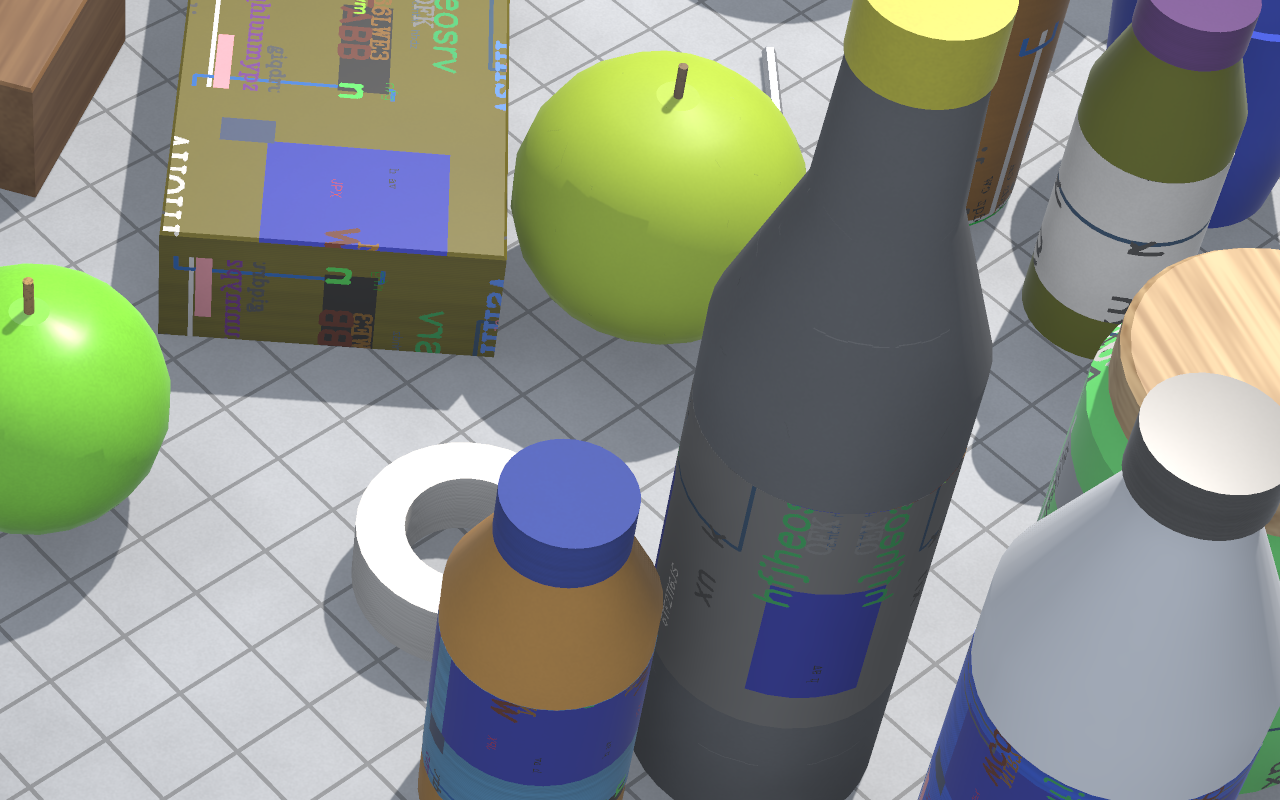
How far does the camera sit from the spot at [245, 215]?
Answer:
30.1 inches
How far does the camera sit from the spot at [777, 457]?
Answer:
24.1 inches
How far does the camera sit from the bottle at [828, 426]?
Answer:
23.7 inches
